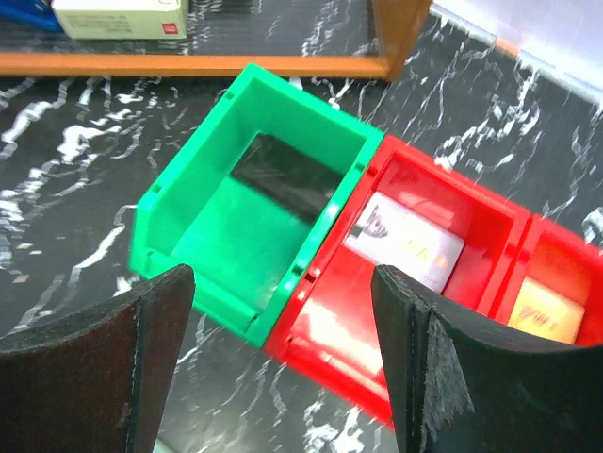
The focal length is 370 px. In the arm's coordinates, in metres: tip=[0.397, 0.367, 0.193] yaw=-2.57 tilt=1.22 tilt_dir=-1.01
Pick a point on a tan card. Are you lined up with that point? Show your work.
Tan card: at (543, 313)
Spot straight below the gripper: (280, 306)
Error right in the picture ~ 0.229 m
Error up in the picture ~ 0.001 m
Picture right, in the arm's axes = (cos(yaw), sin(yaw)) = (cos(-2.57), sin(-2.57)) = (-0.841, -0.541)
Picture up, in the arm's axes = (-sin(yaw), cos(yaw)) = (0.541, -0.841)
Move = error right * picture right + error up * picture up = 0.229 * (-0.841, -0.541) + 0.001 * (0.541, -0.841) = (-0.192, -0.125) m
New position = tip + move = (0.397, 0.367) + (-0.192, -0.125) = (0.205, 0.242) m
Distance to move = sqrt((-0.192)**2 + (-0.125)**2) = 0.229 m
Lined up (within 0.02 m)? 0.229 >= 0.02, so no
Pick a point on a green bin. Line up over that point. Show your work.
Green bin: at (248, 249)
Spot straight below the gripper: (280, 306)
Error right in the picture ~ -0.028 m
Error up in the picture ~ 0.058 m
Picture right, in the arm's axes = (cos(yaw), sin(yaw)) = (cos(-2.57), sin(-2.57)) = (-0.841, -0.541)
Picture up, in the arm's axes = (-sin(yaw), cos(yaw)) = (0.541, -0.841)
Move = error right * picture right + error up * picture up = -0.028 * (-0.841, -0.541) + 0.058 * (0.541, -0.841) = (0.055, -0.034) m
New position = tip + move = (0.397, 0.367) + (0.055, -0.034) = (0.452, 0.333) m
Distance to move = sqrt(0.055**2 + (-0.034)**2) = 0.065 m
Lined up already (within 0.02 m)? 0.065 >= 0.02, so no
